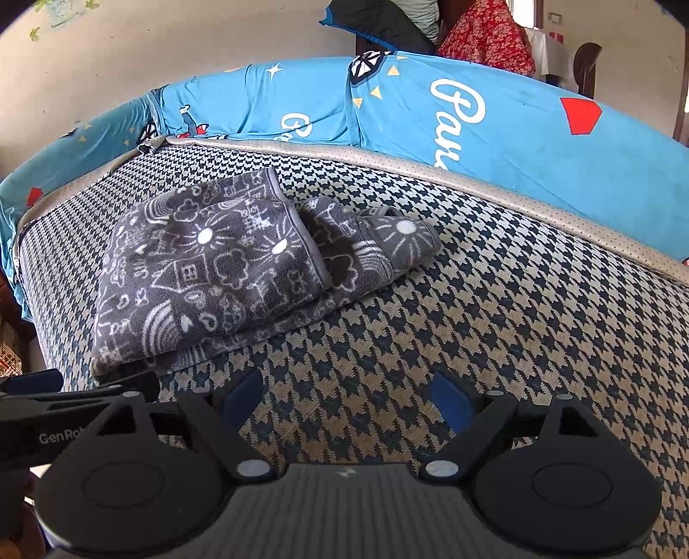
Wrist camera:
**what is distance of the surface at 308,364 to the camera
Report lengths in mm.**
242

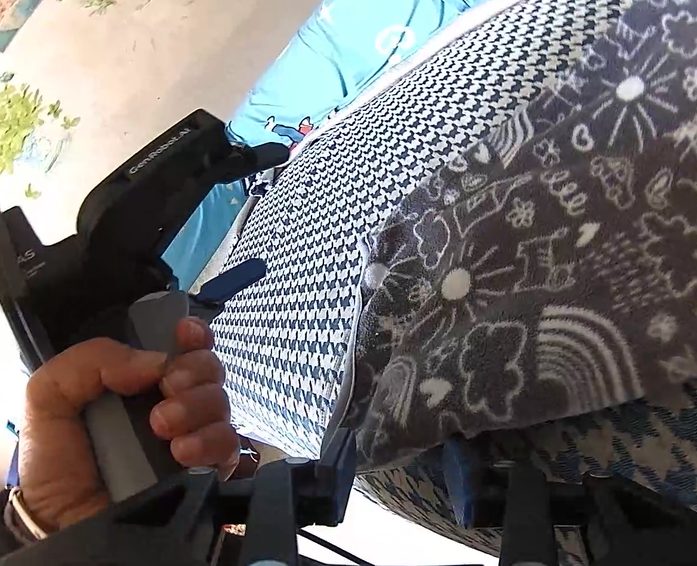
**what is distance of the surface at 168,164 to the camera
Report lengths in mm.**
185

